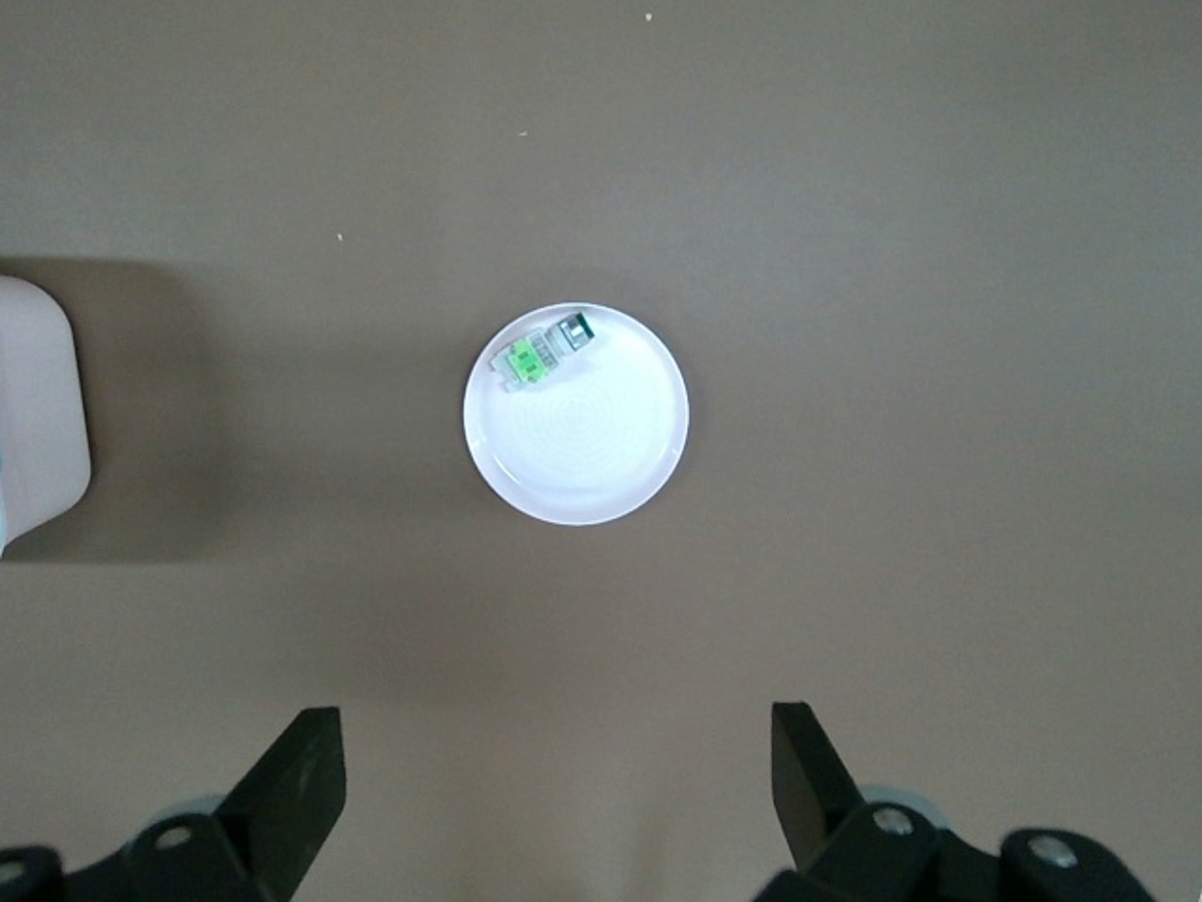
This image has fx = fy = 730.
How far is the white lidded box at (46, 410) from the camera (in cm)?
57.4
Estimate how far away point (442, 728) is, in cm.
67.6
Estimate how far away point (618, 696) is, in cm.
67.1
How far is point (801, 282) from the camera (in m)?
0.59
